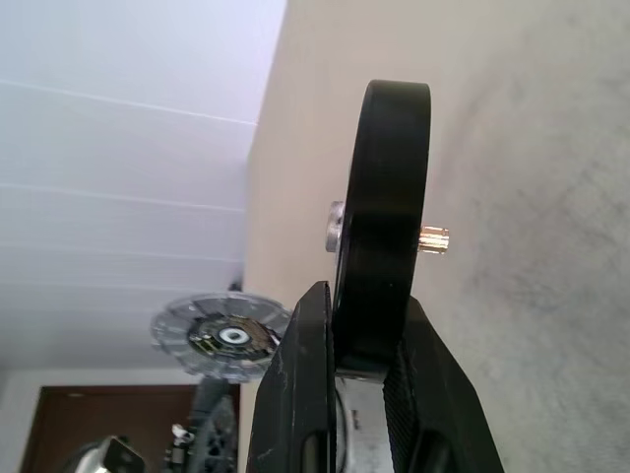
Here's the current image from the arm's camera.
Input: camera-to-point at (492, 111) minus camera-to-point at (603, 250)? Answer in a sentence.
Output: The point at (492, 111) sits 47 mm further back.
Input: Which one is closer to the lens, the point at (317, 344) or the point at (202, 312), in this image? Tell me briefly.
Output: Going with the point at (317, 344).
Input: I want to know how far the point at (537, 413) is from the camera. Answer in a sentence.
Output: It's 116 mm away.
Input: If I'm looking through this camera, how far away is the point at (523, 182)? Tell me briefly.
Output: Maybe 134 mm.
